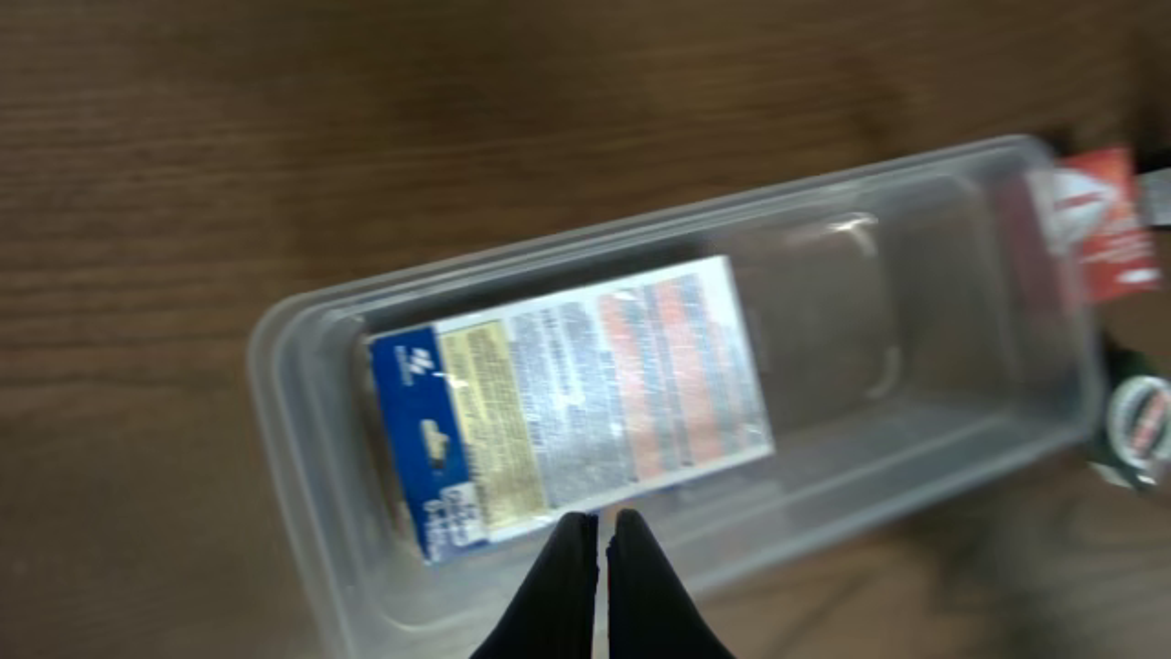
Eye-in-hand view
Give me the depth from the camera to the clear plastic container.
33.9 centimetres
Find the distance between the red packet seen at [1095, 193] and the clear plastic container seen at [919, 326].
12.2 centimetres
